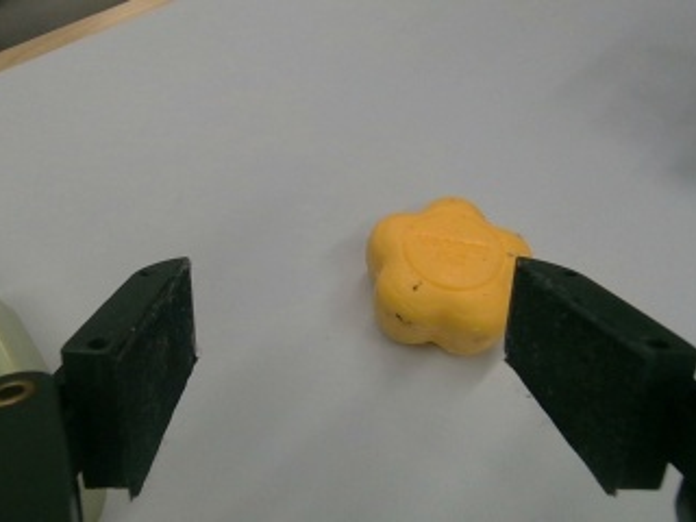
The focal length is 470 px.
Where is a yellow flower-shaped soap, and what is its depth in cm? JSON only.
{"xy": [442, 255], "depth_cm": 17.9}
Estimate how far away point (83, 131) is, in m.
0.288
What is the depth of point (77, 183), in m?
0.262
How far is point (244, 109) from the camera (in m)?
0.293
